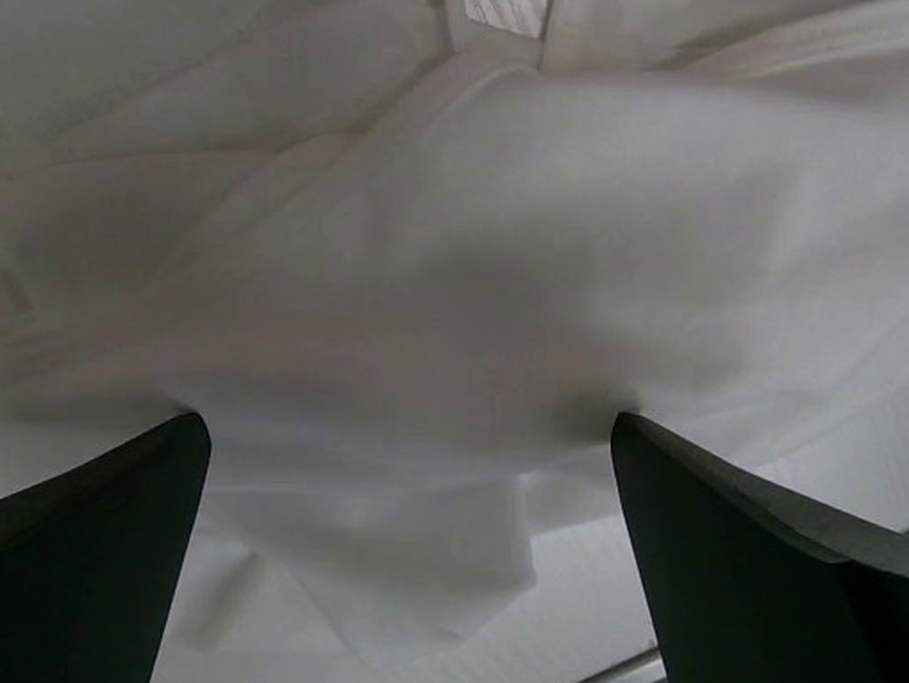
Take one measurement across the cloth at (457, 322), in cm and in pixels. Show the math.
True size ≈ 13.9 cm
Edges: (277, 9), (573, 523)
Apparent size = sqrt((573 - 277)^2 + (523 - 9)^2) = 593 px
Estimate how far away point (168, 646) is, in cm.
21.6
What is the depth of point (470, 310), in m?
0.15
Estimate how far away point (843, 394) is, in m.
0.16
